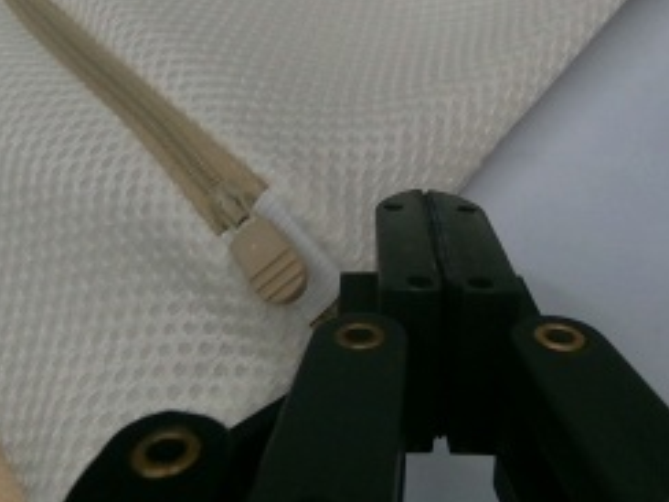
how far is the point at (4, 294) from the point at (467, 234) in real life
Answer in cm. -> Straight line: 9.8 cm.
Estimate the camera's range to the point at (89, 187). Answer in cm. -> It's roughly 12.8 cm from the lens.
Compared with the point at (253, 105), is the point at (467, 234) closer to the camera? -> yes
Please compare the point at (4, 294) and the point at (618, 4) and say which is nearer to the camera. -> The nearer one is the point at (4, 294).
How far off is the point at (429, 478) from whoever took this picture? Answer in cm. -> Roughly 12.1 cm.
